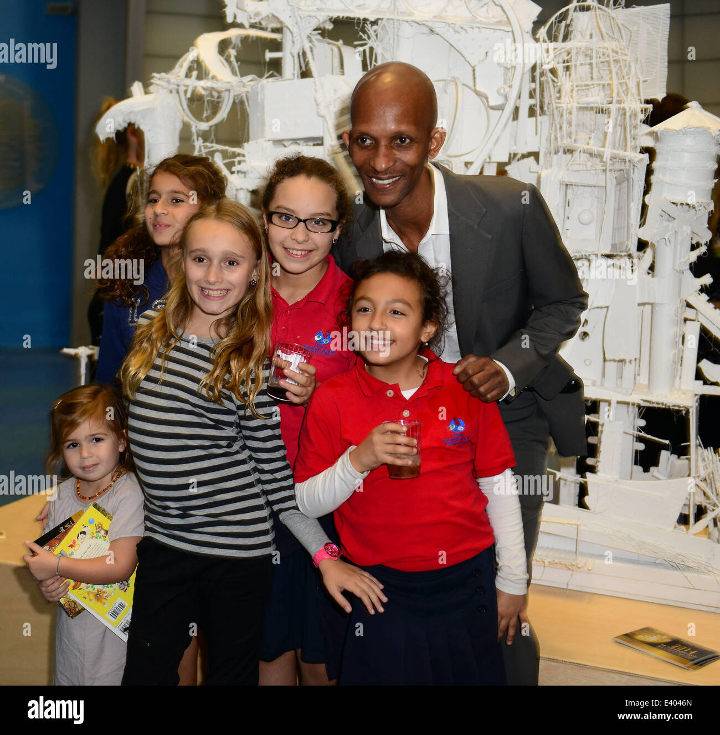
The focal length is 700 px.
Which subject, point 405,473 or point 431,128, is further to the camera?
point 431,128

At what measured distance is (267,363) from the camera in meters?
1.91

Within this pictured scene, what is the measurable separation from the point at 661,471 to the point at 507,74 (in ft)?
6.48

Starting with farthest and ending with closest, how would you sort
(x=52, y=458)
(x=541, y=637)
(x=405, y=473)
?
(x=541, y=637) > (x=52, y=458) > (x=405, y=473)

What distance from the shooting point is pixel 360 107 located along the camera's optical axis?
79.9 inches

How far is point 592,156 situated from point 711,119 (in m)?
0.49

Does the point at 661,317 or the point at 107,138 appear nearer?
the point at 661,317

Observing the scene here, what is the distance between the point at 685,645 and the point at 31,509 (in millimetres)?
3251

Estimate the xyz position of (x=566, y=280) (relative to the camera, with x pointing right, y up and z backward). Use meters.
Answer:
(0.66, 0.28, -2.21)

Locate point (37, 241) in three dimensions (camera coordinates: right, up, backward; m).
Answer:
(-3.74, 1.47, -8.10)

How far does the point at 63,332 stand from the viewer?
900cm

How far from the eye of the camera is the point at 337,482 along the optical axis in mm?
1699

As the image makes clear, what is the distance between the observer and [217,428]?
183 cm

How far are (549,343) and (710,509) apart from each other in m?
1.58

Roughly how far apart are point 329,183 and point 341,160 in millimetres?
1311

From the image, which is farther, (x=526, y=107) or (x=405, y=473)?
(x=526, y=107)

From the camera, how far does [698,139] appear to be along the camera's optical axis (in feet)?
9.44

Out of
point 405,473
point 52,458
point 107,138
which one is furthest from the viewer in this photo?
point 107,138

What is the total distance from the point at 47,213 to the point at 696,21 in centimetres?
695

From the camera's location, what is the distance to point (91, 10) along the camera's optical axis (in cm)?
566

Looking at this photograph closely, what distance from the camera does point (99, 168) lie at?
3826 millimetres

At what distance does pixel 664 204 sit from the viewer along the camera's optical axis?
117 inches

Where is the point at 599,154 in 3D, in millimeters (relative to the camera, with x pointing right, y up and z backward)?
(1059, 940, -3086)
